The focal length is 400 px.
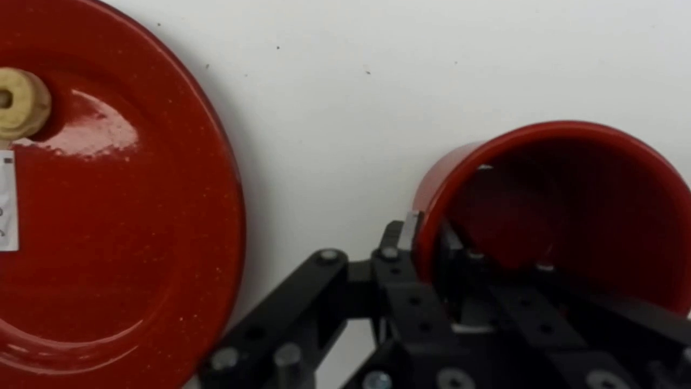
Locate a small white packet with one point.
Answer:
(7,199)

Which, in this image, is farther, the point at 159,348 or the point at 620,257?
the point at 159,348

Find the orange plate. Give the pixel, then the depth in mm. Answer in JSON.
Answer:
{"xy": [140, 259], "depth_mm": 248}

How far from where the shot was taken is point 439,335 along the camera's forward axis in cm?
8.5

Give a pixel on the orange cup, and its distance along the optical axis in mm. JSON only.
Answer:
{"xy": [545, 216], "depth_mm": 214}

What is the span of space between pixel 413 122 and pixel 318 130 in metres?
0.055

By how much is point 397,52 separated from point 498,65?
5.5cm

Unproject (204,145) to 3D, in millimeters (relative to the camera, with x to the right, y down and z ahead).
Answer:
(-76, -27, 213)

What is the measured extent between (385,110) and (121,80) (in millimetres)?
150

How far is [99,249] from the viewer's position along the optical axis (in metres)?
0.251

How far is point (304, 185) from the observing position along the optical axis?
235 millimetres

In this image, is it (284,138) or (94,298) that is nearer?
(284,138)

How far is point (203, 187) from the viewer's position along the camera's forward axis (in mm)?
222

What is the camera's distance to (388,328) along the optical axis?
0.334ft

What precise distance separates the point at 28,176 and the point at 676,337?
32.2 centimetres

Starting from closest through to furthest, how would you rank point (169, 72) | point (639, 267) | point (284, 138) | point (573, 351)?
point (573, 351) → point (639, 267) → point (169, 72) → point (284, 138)

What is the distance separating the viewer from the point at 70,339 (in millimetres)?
260

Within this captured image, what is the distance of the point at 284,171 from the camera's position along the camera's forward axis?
0.235 m

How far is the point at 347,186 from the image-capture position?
23.2 cm

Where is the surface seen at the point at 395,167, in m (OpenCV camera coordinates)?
(0.029, -0.016, 0.228)
